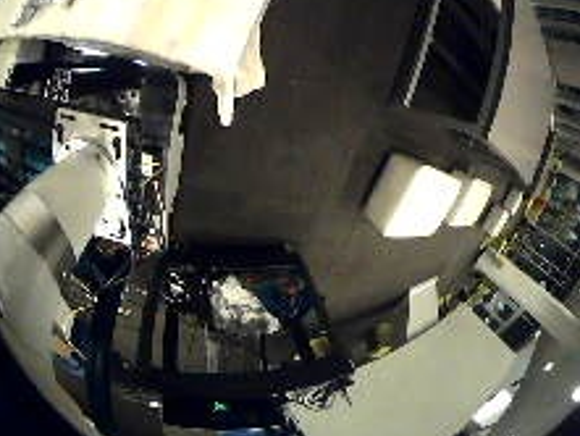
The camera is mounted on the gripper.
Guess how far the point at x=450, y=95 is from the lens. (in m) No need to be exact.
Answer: Approximately 1.05 m
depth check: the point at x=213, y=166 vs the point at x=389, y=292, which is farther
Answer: The point at x=389, y=292
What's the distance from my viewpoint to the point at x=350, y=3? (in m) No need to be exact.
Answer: Approximately 0.58 m
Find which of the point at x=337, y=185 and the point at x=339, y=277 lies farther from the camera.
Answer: The point at x=339, y=277
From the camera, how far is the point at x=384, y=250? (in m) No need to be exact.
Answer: Approximately 1.82 m
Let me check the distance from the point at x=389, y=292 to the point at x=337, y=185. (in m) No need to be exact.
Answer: Approximately 2.06 m
